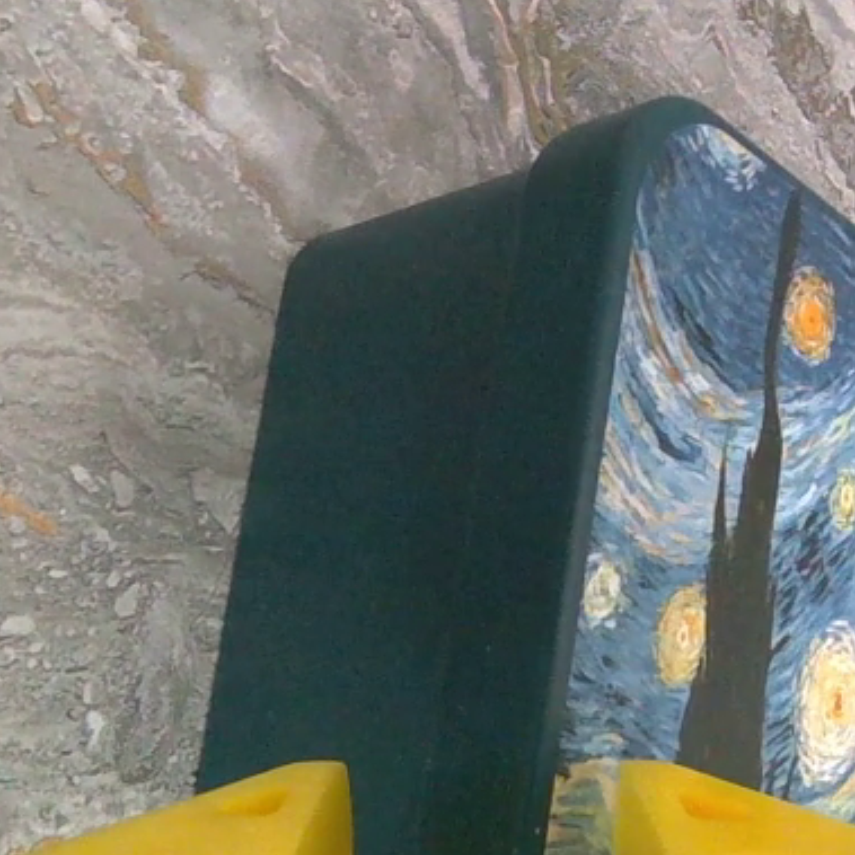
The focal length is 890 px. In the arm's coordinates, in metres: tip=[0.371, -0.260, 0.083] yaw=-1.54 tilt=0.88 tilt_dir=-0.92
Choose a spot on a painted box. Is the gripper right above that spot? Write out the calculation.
Painted box: pixel (391, 499)
Spot straight below the gripper: (471, 804)
Error right in the image ≈ 0.007 m (measured in the arm's xy plane; from this camera angle, the point appears left of the landing spot)
Error up in the image ≈ 0.032 m
Image right, in the arm's axes = (cos(yaw), sin(yaw)) = (cos(-1.54), sin(-1.54)) = (0.031, -1.000)
Image up, in the arm's axes = (-sin(yaw), cos(yaw)) = (1.000, 0.031)
Move = error right × image right + error up × image up = 0.007 × (0.031, -1.000) + 0.032 × (1.000, 0.031) = (0.032, -0.006) m
New position = tip + move = (0.371, -0.260) + (0.032, -0.006) = (0.403, -0.266) m
Distance to move = √(0.032² + (-0.006)²) = 0.033 m
Lined up (within 0.02 m)? 0.033 ≥ 0.02, so no
